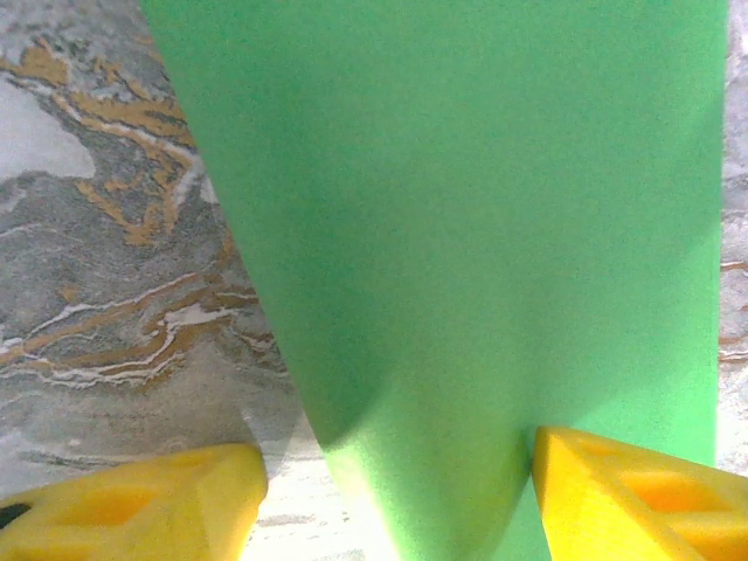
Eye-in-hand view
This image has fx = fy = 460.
- The green paper sheet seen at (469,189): how do the jaws need to move on all three axes to get there, in m?
- 0.014 m right, 0.052 m up, 0.007 m forward.
